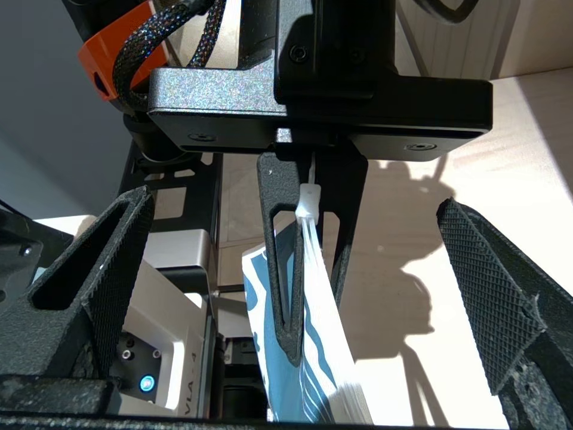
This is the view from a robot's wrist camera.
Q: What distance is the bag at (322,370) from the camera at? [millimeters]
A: 118
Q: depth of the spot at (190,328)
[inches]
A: 15.7
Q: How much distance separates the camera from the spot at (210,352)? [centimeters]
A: 44.5
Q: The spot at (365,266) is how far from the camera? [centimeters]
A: 32.1
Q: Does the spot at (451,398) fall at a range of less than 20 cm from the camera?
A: nope
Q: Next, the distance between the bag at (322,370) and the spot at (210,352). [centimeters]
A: 36.0
